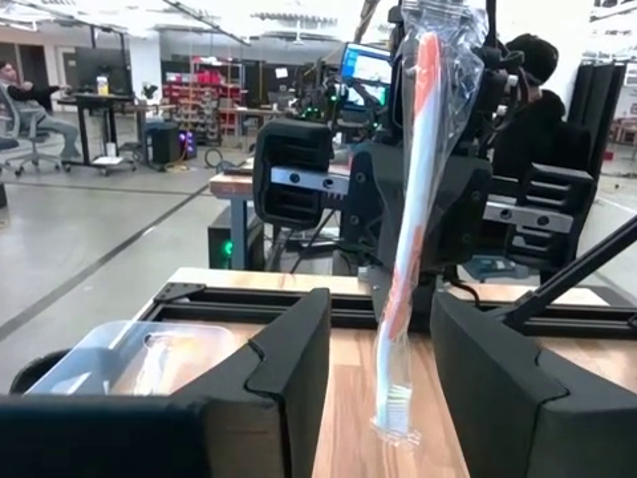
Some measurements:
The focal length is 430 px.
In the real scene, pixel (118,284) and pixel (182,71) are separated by 3.612 metres, point to point.
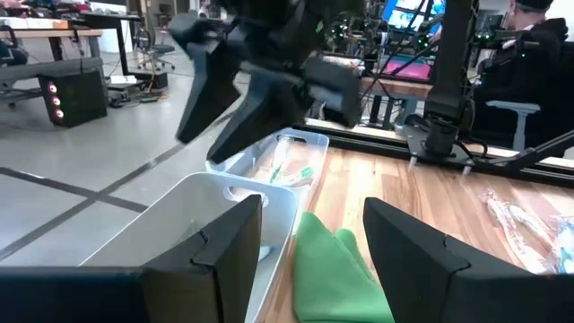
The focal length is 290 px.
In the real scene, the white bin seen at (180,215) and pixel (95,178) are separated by 2.199 metres, point to point.
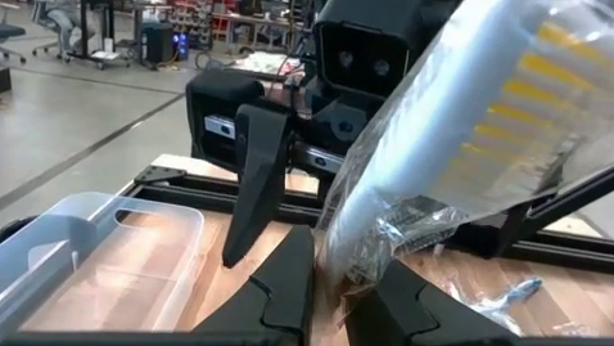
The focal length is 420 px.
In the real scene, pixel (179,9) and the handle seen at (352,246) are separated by 5.853 metres, point to point.
